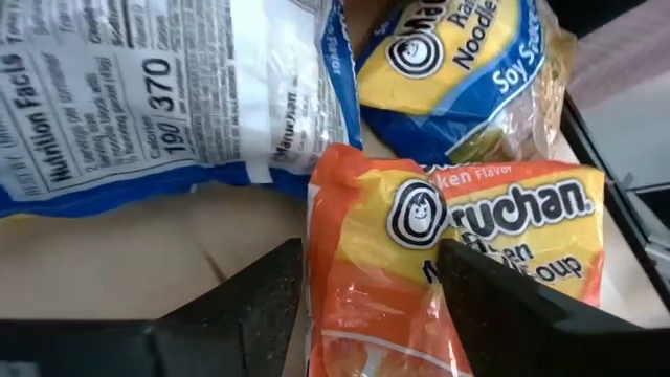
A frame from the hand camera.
- From fingertips to the orange packet at pixel (382, 288), what's the distance?
- 1.3 cm
